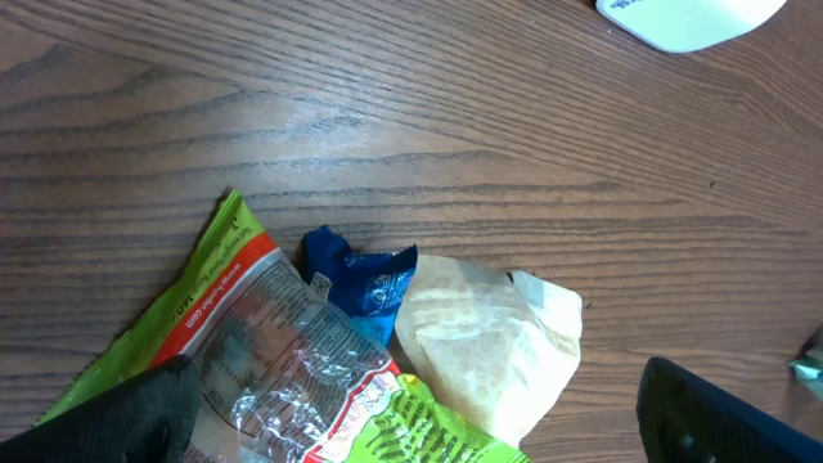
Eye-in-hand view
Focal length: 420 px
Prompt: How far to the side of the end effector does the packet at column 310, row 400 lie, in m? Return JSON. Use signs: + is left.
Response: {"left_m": 0.039}

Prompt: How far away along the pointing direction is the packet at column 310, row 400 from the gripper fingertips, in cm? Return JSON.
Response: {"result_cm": 4.6}

